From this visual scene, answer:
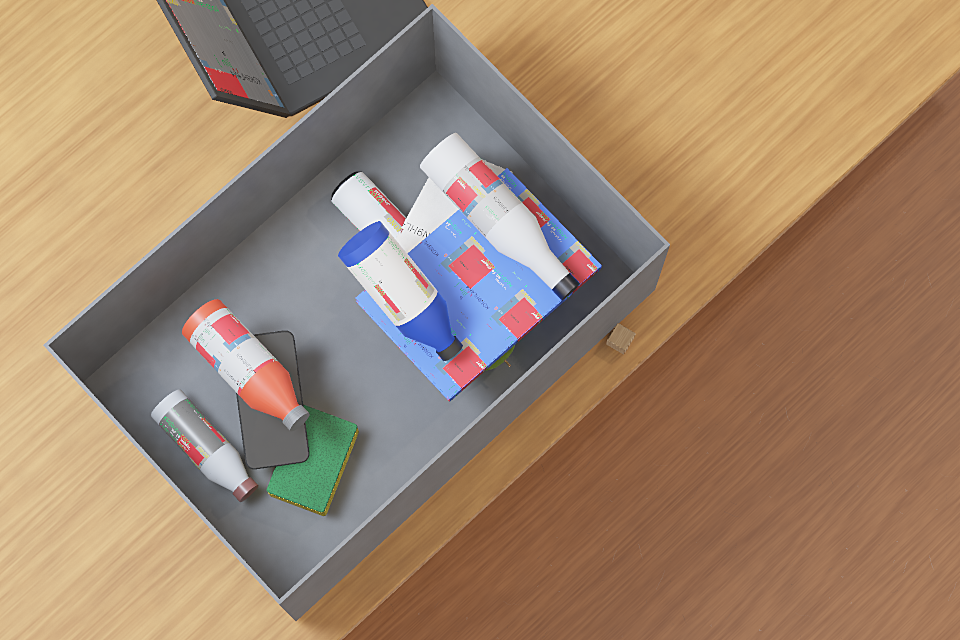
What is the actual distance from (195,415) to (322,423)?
0.153 m

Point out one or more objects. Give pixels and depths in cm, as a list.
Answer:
- sponge [320, 467]: 258.9 cm

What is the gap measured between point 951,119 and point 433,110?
101.5 centimetres

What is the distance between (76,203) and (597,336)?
675 mm

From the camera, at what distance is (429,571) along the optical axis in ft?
10.518

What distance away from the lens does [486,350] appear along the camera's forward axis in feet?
8.329

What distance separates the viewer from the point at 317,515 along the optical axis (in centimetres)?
261.6

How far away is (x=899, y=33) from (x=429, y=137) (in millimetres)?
615

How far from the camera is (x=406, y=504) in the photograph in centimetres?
251.3

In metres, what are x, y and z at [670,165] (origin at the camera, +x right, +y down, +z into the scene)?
(0.240, -0.194, 2.717)

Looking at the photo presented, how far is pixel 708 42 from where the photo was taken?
2.753 meters

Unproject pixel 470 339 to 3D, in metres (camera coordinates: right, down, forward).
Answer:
(-0.011, 0.023, 2.543)

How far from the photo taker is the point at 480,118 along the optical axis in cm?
272.7

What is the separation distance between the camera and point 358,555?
254.7 centimetres

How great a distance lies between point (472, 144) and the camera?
2720 mm

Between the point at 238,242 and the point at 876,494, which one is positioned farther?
the point at 876,494

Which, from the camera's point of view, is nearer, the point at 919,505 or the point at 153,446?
the point at 153,446
